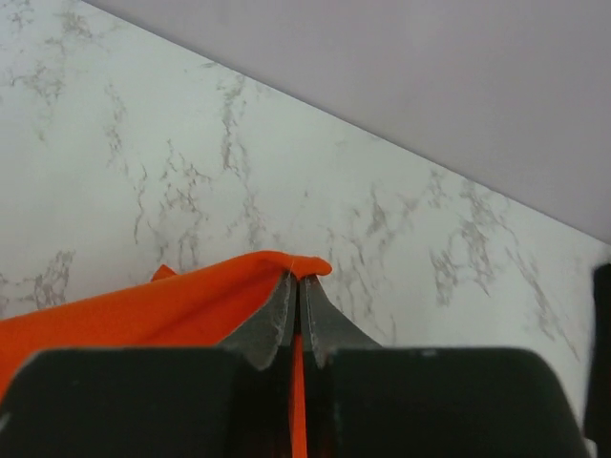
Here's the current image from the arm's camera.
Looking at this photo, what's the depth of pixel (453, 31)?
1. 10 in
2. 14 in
1. 10 in

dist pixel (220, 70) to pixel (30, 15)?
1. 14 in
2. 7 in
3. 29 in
2. 7 in

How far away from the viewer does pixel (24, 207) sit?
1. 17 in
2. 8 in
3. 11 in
3. 11 in

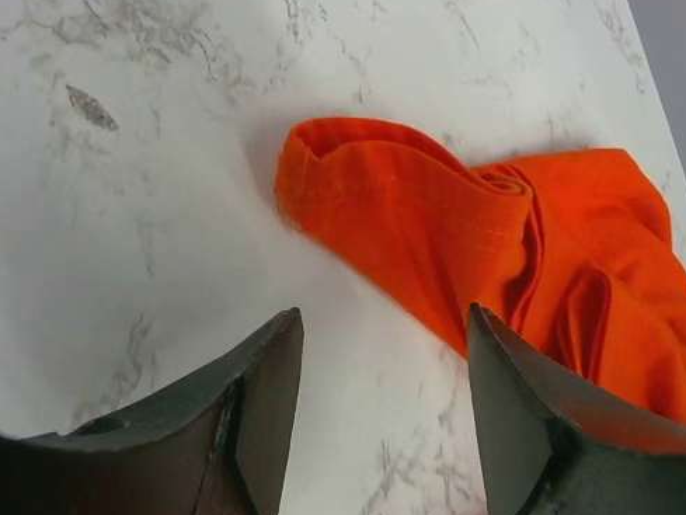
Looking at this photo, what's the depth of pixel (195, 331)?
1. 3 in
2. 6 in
2. 6 in

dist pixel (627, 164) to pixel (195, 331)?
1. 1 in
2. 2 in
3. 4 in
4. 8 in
4. 8 in

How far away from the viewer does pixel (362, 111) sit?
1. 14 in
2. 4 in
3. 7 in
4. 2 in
3. 7 in

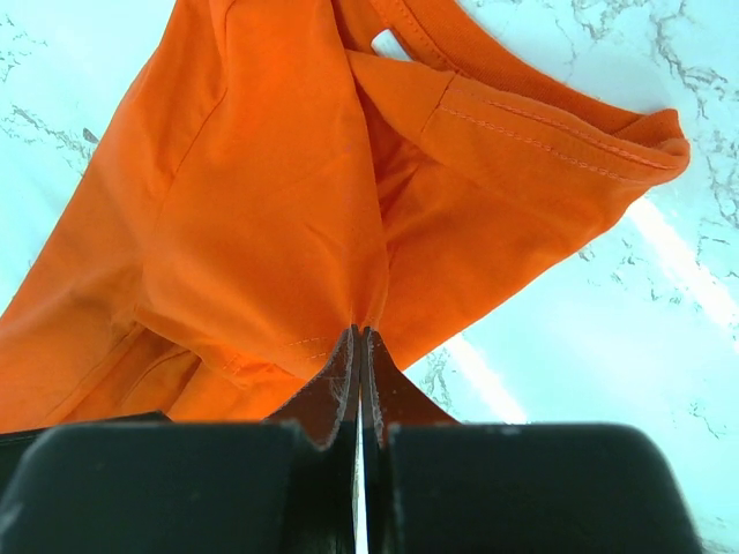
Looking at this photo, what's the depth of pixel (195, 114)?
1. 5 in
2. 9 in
2. 9 in

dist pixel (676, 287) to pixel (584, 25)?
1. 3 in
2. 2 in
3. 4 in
3. 4 in

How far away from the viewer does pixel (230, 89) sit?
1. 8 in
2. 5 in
1. 8 in

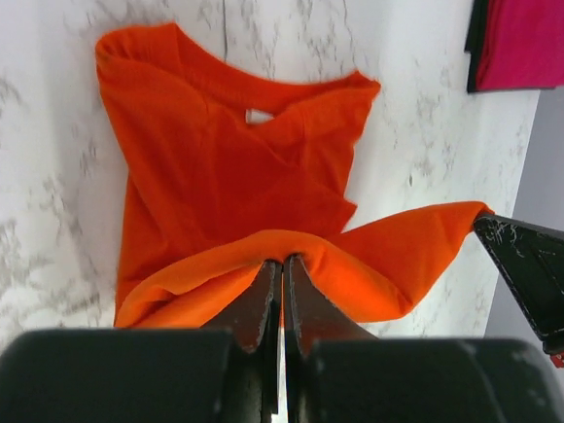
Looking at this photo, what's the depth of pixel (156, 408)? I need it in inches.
1 in

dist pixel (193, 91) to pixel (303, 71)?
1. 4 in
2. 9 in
1. 4 in

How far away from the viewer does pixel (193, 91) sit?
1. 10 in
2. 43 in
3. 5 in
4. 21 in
1. 10 in

